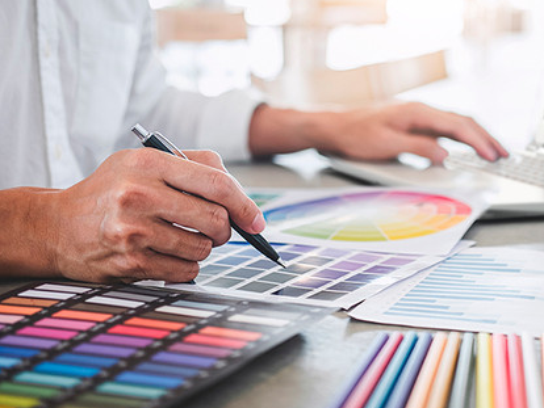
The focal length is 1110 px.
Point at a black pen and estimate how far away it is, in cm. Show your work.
Pixel: (172, 150)
Opposite edges: (137, 123), (285, 266)
Span in the image = sqrt((285 - 137)**2 + (266 - 123)**2) = 206 px
Real span ~ 13.3 cm
Depth = focal length * real span / span in the image = 1110 * 13.3 / 206 = 71.7 cm
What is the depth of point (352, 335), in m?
0.623
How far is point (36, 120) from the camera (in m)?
0.973
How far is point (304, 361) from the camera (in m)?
0.588
